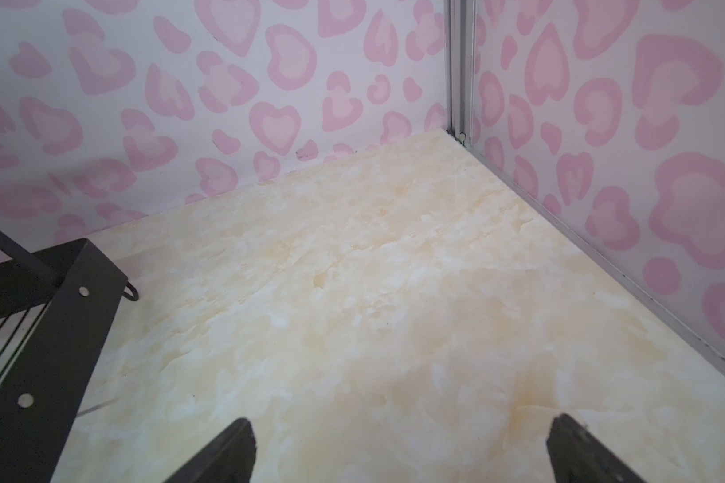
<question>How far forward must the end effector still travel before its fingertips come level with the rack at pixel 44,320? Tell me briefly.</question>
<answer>Roughly 12.8 cm.</answer>
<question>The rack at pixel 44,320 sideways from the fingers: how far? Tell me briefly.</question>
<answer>Best guess: 27.0 cm to the left.</answer>
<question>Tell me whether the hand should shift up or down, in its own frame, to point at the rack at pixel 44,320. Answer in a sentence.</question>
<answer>It's down in the gripper's frame.</answer>
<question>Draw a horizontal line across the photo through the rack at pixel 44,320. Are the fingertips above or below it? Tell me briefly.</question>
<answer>The fingertips appear below the rack at pixel 44,320 in the photo.</answer>
